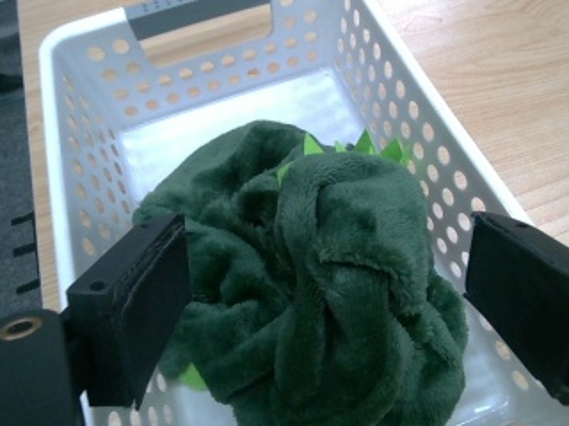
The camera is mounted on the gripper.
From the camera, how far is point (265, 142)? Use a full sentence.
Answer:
The distance between the camera and point (265, 142) comes out to 19.2 cm.
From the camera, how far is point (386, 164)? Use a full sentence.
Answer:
The distance between the camera and point (386, 164) comes out to 15.0 cm.
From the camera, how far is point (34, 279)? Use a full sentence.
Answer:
The distance between the camera and point (34, 279) comes out to 85.5 cm.
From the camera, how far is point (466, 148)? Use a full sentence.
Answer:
The distance between the camera and point (466, 148) comes out to 15.9 cm.
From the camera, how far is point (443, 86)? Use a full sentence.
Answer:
The distance between the camera and point (443, 86) comes out to 26.8 cm.
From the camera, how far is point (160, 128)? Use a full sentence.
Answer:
The distance between the camera and point (160, 128) comes out to 26.1 cm.
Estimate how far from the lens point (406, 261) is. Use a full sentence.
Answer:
Measured from the camera, point (406, 261) is 11.7 cm away.
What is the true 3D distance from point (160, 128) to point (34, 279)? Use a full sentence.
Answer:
The estimated distance from point (34, 279) to point (160, 128) is 78.5 cm.
